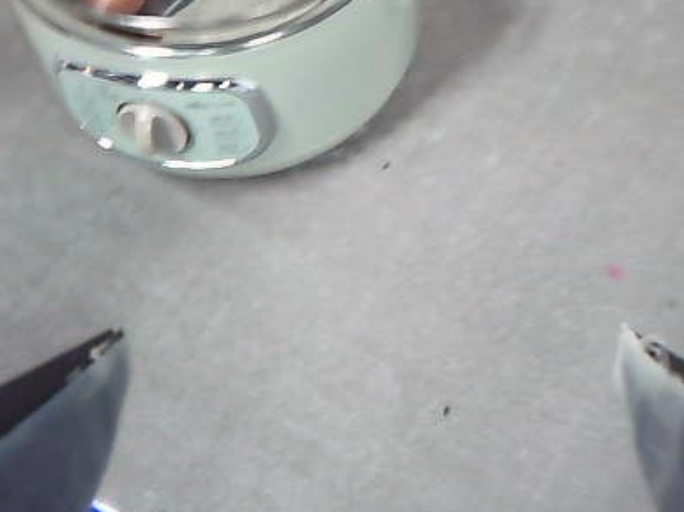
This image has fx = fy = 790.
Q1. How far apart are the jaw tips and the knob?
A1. 13.4 in

